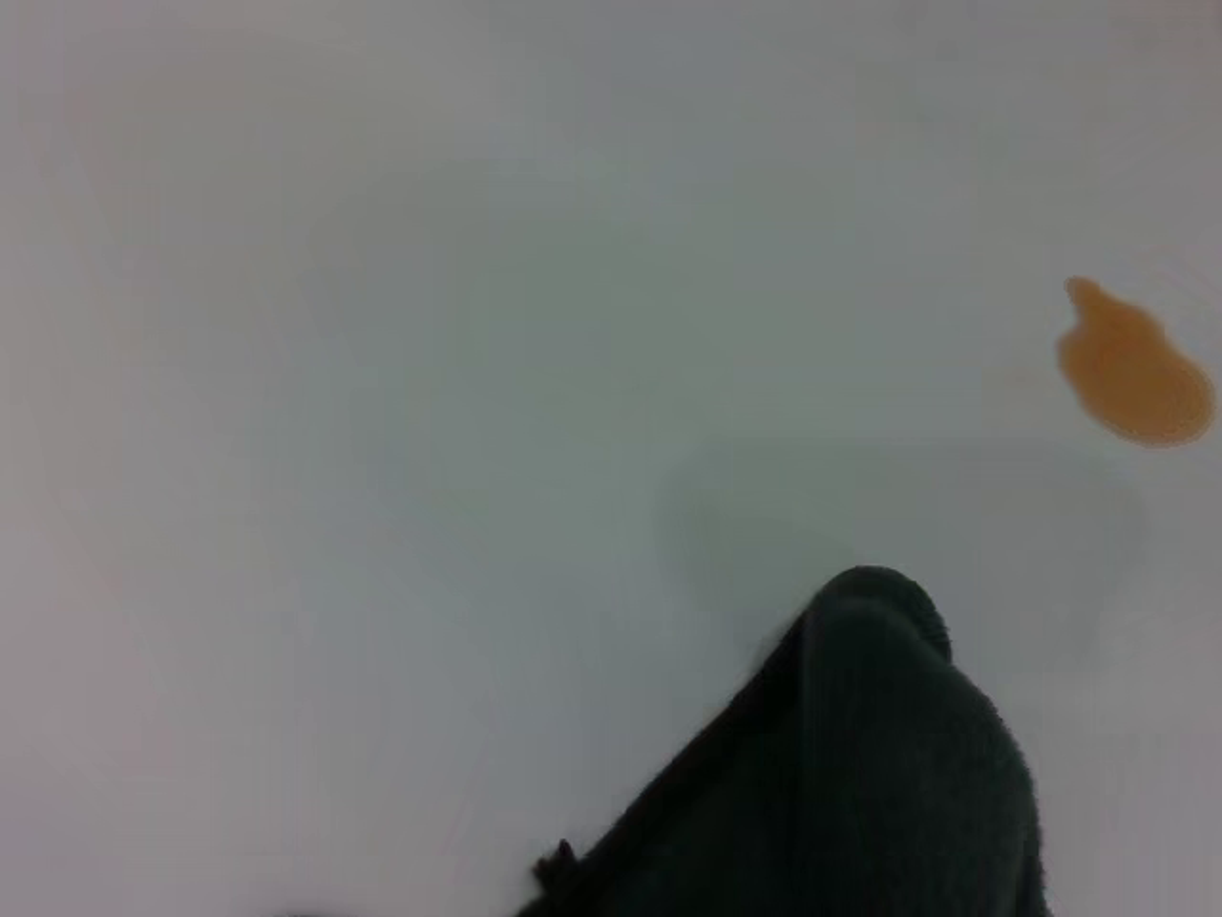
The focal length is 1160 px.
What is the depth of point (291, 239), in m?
0.289
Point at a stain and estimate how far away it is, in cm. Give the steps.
Position in the image: (1137, 373)
Opposite edges: (1076, 316), (1193, 442)
Size in the image = sqrt((1193 - 1076)^2 + (442 - 316)^2) = 172 px
Real size ≈ 4.2 cm
Depth = focal length * real size / size in the image = 1160 * 4.2 / 172 = 28.3 cm
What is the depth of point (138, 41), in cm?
33.3
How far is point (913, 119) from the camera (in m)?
0.335
